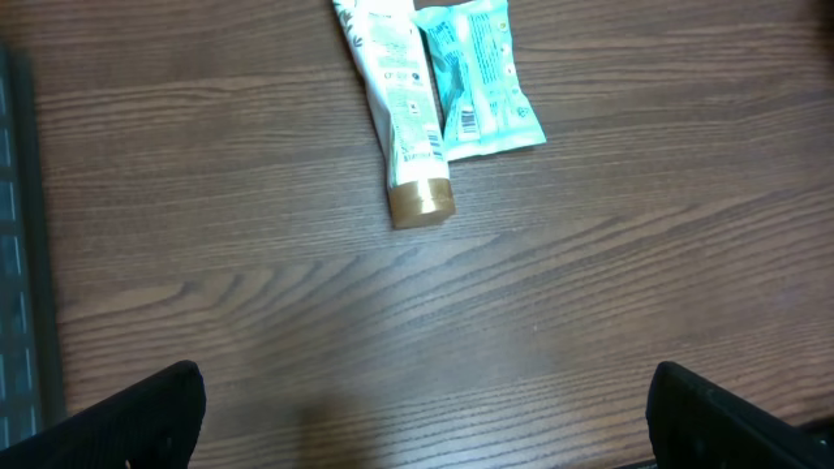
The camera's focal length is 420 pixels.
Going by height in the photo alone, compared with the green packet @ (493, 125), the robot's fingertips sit lower.
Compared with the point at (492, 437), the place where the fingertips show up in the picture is higher.
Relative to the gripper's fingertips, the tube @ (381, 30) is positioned 3.0 centimeters left, 7.1 centimeters up and 29.6 centimeters forward.
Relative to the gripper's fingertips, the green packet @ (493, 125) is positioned 6.0 centimeters right, 0.2 centimeters up and 27.4 centimeters forward.
